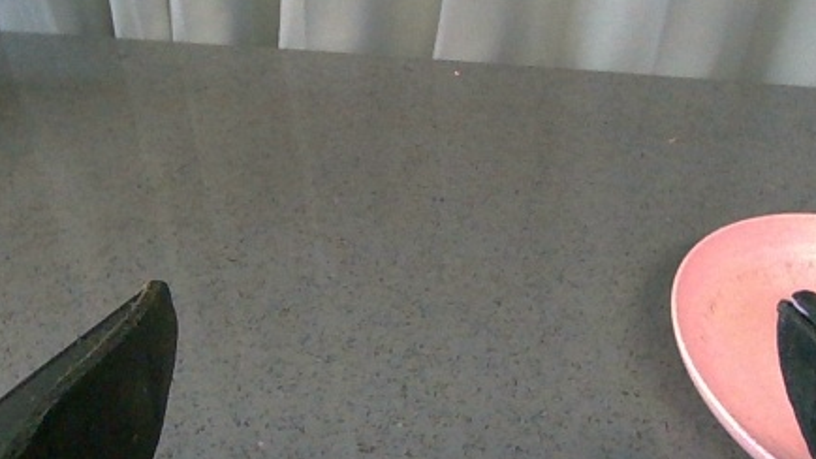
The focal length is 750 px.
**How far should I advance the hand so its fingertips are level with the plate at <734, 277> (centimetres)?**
28.0 cm

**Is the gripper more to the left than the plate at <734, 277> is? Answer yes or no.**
yes

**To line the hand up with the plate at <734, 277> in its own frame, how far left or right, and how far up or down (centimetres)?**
19.5 cm right, 22.3 cm down

